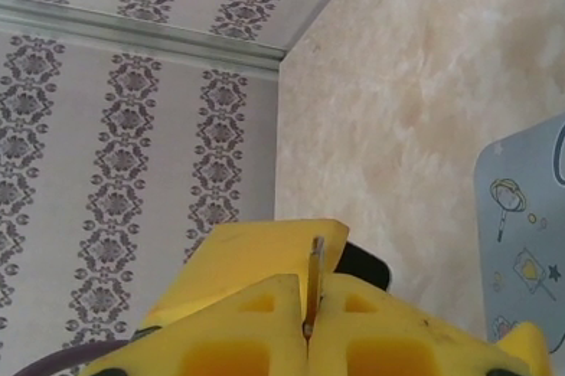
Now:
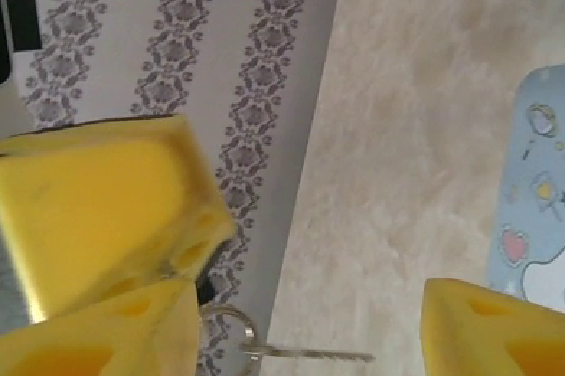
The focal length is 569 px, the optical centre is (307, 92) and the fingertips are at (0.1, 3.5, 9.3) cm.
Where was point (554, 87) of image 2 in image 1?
[510, 158]
